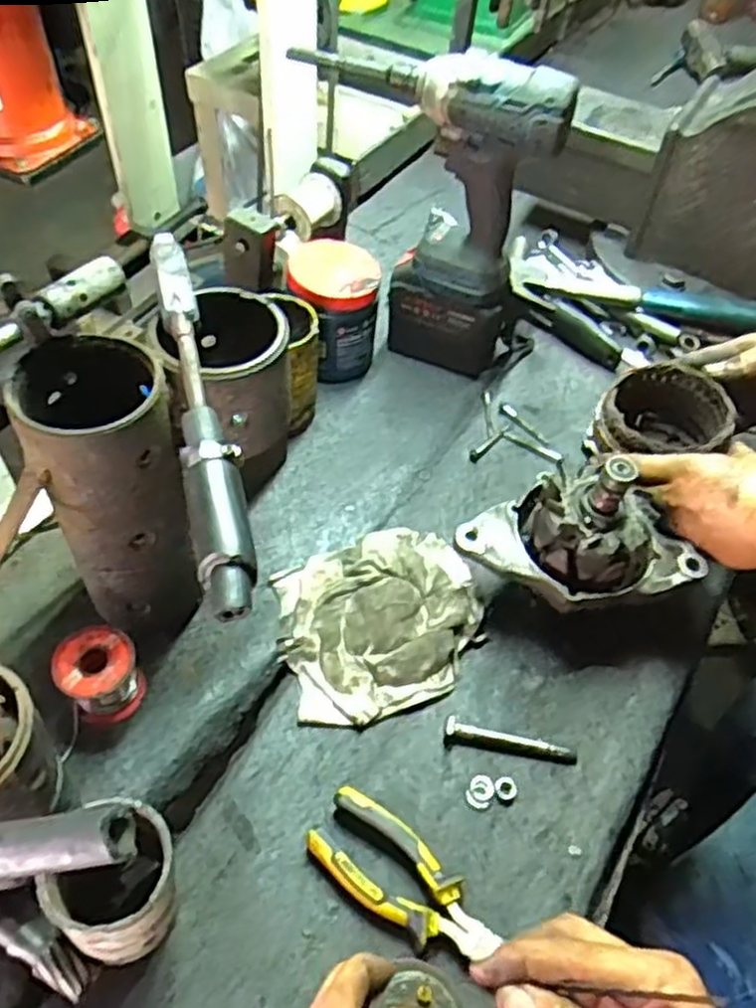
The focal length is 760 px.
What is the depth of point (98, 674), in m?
0.520
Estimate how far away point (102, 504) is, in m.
0.485
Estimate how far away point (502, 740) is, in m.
0.562
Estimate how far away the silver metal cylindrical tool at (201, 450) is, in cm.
43.3
